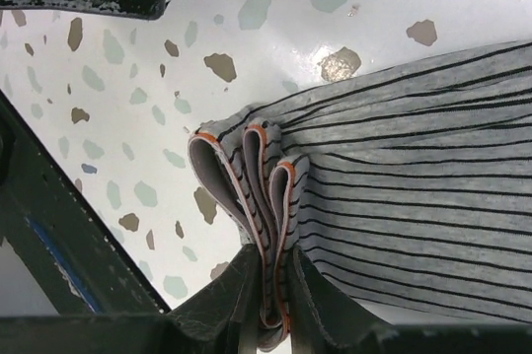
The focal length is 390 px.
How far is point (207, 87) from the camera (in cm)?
18.1
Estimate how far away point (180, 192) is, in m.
0.21
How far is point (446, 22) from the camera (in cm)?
12.3
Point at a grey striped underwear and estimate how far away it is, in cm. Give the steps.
Position in the image: (425, 178)
Opposite edges: (385, 70), (403, 307)
Size in the image = sqrt((403 - 385)^2 + (307 - 70)^2) = 238 px
Physical size: about 9.2 cm
Depth = focal length * physical size / size in the image = 390 * 9.2 / 238 = 15.1 cm
